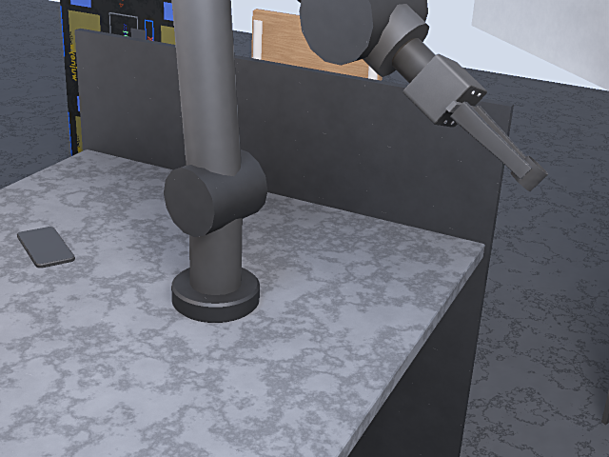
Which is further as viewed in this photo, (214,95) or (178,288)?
(178,288)

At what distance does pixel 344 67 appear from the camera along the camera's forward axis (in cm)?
255.4

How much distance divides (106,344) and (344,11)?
618 millimetres

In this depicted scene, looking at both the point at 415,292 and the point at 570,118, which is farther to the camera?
the point at 570,118

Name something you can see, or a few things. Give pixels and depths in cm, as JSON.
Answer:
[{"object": "phone", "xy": [46, 247], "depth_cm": 156.3}]

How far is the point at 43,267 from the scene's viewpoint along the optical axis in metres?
1.509

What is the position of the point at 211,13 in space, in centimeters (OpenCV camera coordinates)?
(-12.8, -29.6, 121.6)

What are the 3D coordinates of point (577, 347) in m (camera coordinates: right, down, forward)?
(0.803, 0.352, 2.593)

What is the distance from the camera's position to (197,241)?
1.354 m

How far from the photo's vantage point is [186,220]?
4.355 feet

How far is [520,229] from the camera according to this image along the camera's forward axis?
3319 millimetres

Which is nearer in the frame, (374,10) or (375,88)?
(374,10)

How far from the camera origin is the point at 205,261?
1.361 m

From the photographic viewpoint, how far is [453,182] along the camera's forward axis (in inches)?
65.17

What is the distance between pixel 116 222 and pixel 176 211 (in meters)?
0.388

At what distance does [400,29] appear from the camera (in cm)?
101.2

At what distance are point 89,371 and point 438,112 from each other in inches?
24.32

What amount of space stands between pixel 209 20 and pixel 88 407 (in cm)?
55.1
